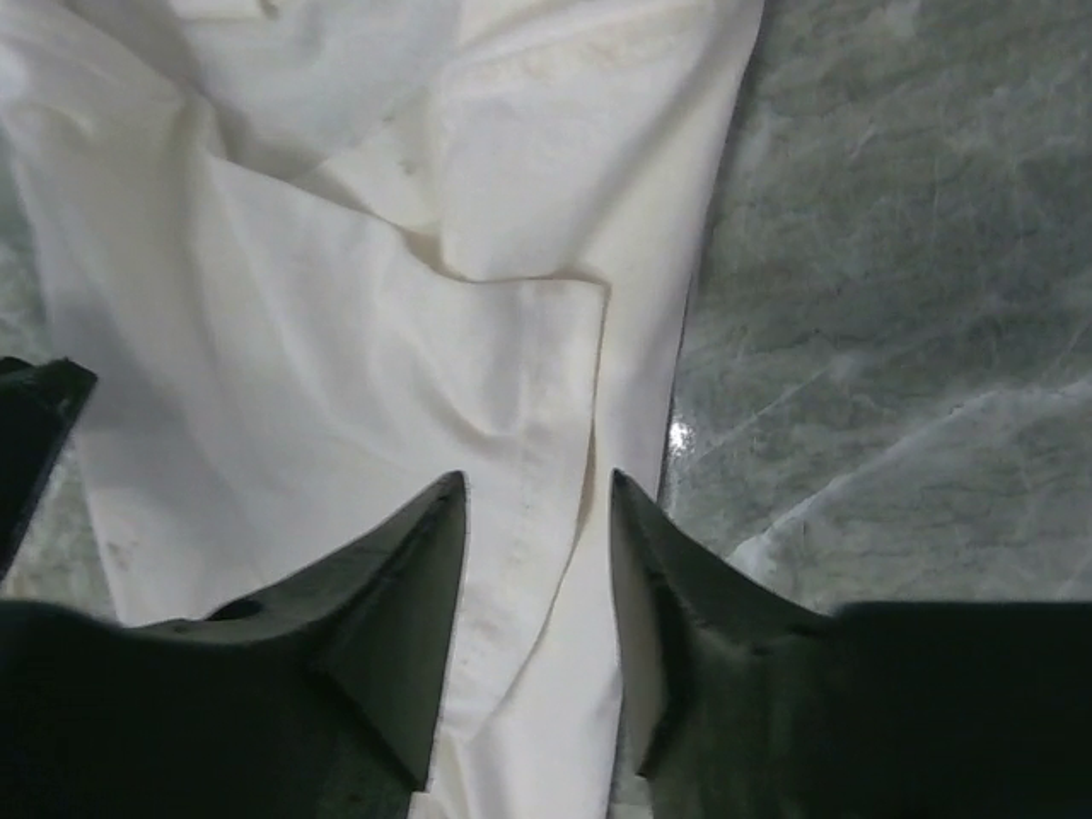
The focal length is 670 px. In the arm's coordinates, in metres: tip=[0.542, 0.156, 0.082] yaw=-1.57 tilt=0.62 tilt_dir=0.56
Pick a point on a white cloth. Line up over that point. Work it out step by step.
White cloth: at (347, 277)
Spot straight below the gripper: (614, 402)
Error right in the picture: about -0.091 m
Error up in the picture: about 0.033 m
Picture right, in the arm's axes = (cos(yaw), sin(yaw)) = (cos(-1.57), sin(-1.57)) = (0.001, -1.000)
Picture up, in the arm's axes = (-sin(yaw), cos(yaw)) = (1.000, 0.001)
Move = error right * picture right + error up * picture up = -0.091 * (0.001, -1.000) + 0.033 * (1.000, 0.001) = (0.033, 0.091) m
Target = tip + move = (0.542, 0.156) + (0.033, 0.091) = (0.575, 0.247) m
Distance to move = sqrt(0.033^2 + 0.091^2) = 0.097 m
Lined up already (within 0.02 m)? 0.097 >= 0.02, so no
